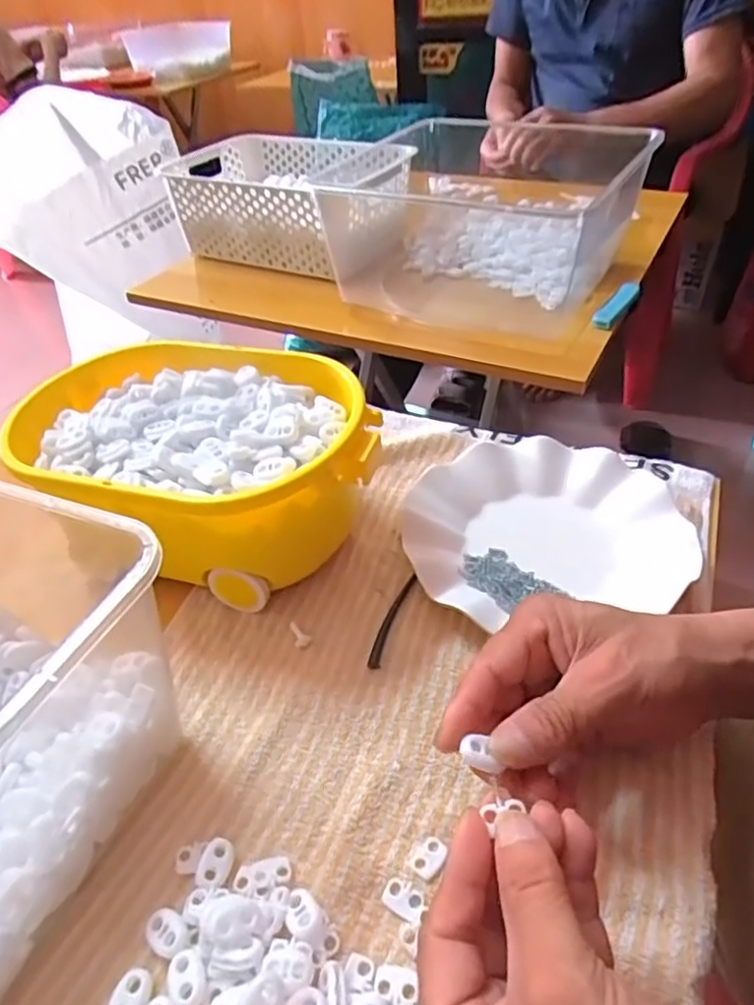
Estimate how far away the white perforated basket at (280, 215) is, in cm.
86.9
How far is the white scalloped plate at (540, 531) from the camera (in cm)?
44.3
